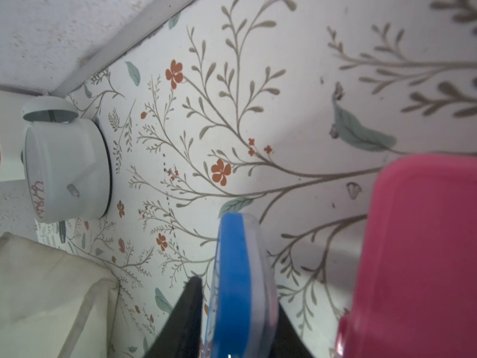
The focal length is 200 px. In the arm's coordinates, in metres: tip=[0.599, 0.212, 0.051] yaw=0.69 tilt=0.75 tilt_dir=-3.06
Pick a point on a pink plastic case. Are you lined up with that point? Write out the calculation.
Pink plastic case: pixel (439, 248)
Going straight down, the gripper lands at: (258, 266)
Error right in the image ≈ 0.072 m
Error up in the image ≈ 0.030 m
Image right, in the arm's axes = (cos(yaw), sin(yaw)) = (cos(0.69), sin(0.69)) = (0.771, 0.637)
Image up, in the arm's axes = (-sin(yaw), cos(yaw)) = (-0.637, 0.771)
Move = error right × image right + error up × image up = 0.072 × (0.771, 0.637) + 0.030 × (-0.637, 0.771) = (0.036, 0.069) m
Goal = tip + move = (0.599, 0.212) + (0.036, 0.069) = (0.635, 0.281) m
Distance to move = √(0.036² + 0.069²) = 0.078 m
Lined up (within 0.02 m)? 0.078 ≥ 0.02, so no
